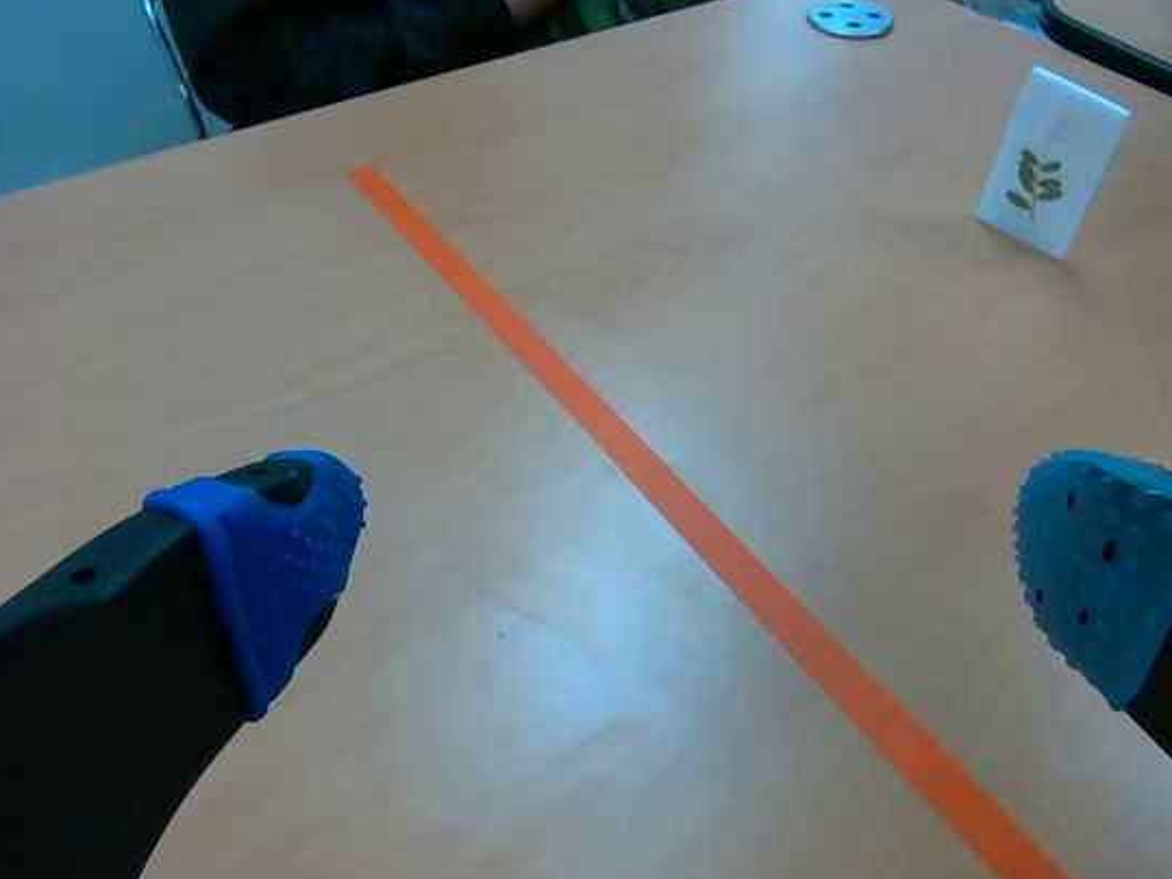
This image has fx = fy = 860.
Prompt: Compared to 5 inches, is the leaf card at pixel x=1051, y=159 wider?
Response: No.

Prompt: Please estimate the real-world length of the leaf card at pixel x=1051, y=159, taking its longest visible dimension. In inches, please. No need to be exact. Answer in a sentence.
Response: The length of the leaf card at pixel x=1051, y=159 is about 4 inches.

